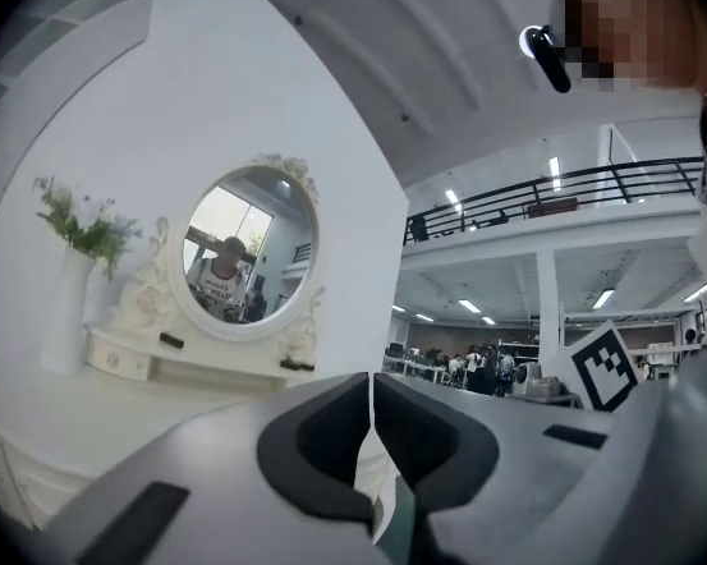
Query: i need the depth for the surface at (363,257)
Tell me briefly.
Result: 37.7 inches from the camera.
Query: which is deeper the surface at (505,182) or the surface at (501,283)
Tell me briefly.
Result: I'd go with the surface at (505,182).
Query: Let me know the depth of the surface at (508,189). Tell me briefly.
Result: Its depth is about 92.8 inches.
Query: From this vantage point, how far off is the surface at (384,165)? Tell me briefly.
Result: About 46.2 inches.
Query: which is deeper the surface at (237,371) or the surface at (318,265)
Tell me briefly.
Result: The surface at (318,265) is further away.
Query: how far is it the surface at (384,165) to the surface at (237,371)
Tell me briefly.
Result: The distance is about 53.6 inches.
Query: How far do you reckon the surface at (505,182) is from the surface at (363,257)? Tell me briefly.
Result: 185.5 inches
